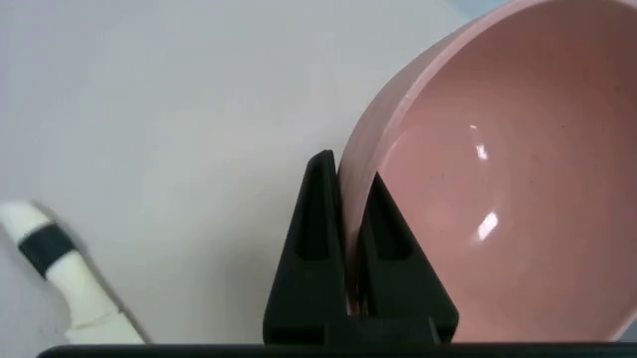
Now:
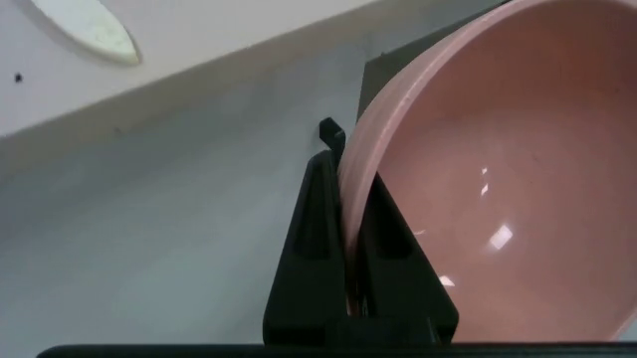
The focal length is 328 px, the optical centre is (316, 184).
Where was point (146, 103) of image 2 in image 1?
out of view
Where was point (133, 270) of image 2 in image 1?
out of view
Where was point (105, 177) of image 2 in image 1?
out of view
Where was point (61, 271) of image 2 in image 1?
out of view
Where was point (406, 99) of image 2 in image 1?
moved
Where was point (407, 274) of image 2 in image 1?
on the gripper
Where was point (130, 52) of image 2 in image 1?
out of view
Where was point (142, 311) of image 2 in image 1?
out of view
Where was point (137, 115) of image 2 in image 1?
out of view
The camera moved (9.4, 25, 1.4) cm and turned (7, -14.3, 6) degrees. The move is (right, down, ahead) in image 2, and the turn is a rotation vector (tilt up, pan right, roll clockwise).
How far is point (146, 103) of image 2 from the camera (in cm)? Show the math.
Match in image 1: out of view, so can't triangulate
Depth: about 16.3 cm
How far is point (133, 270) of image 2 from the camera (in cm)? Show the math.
Match in image 1: out of view, so can't triangulate
Depth: about 26.1 cm
